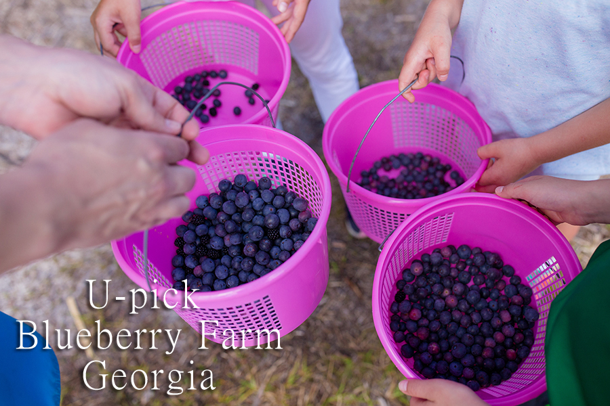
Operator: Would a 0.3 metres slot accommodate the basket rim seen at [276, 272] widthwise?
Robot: yes
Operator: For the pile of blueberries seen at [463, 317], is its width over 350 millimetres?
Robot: no
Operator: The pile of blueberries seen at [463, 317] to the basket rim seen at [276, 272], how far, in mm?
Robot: 280 millimetres
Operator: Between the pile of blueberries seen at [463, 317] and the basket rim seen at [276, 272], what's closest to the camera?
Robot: the basket rim
